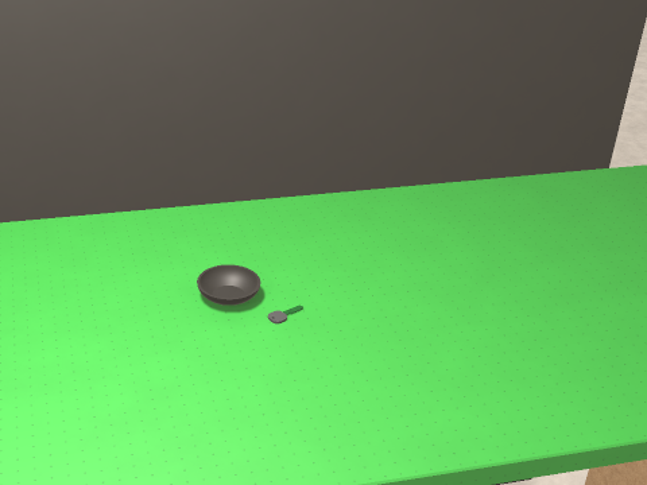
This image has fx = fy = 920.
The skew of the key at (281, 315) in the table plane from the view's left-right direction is 40 degrees.
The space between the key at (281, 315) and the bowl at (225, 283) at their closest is 2.9 cm.
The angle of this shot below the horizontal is 31 degrees.
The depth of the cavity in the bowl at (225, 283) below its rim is 2.0 cm.
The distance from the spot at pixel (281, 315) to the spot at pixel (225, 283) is 9.7 cm.
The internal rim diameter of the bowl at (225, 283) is 7.4 cm.
